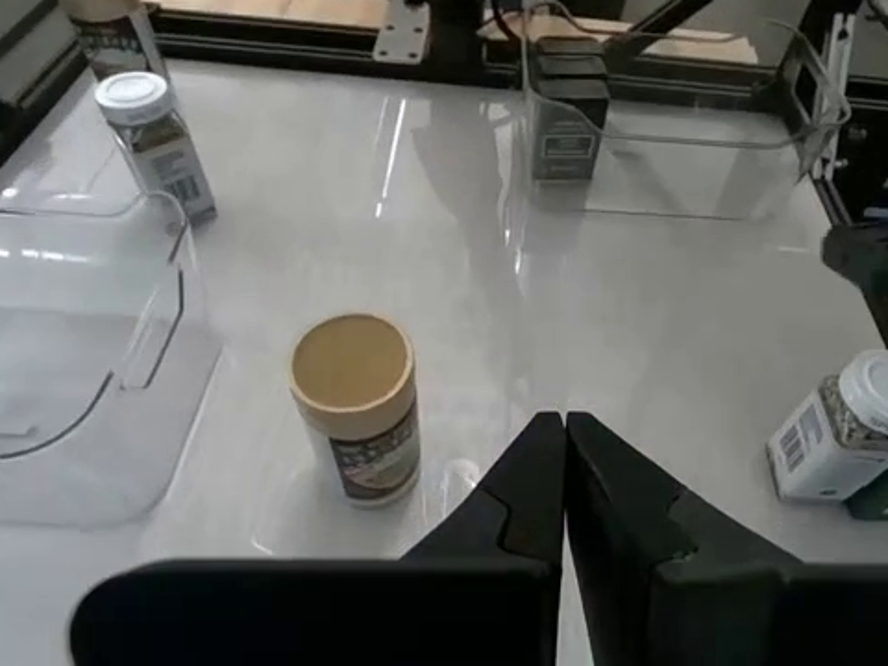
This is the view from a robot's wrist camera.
Am I, at my fingertips, closer than 4 inches to the tan-lidded jar seen at (357, 407)?
A) No
B) Yes
A)

Would moving the gripper 10 inches in its pointing direction leave it still before the white-lidded jar seen at (851, 426)?
A) Yes
B) No
B)

Should the TCP slide left or right to align with the white-lidded jar seen at (851, 426)?
A) left
B) right
B)

